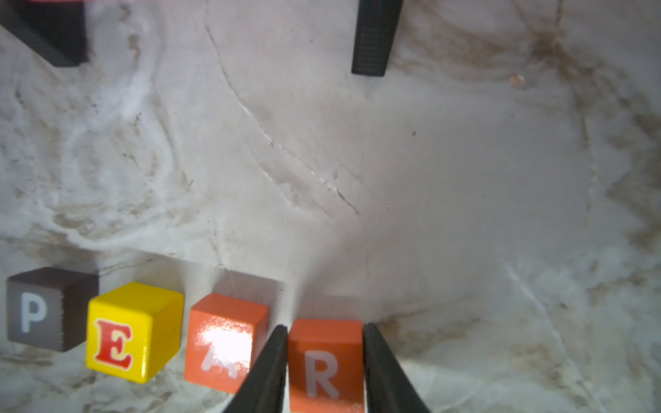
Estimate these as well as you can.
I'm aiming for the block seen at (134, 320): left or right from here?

left

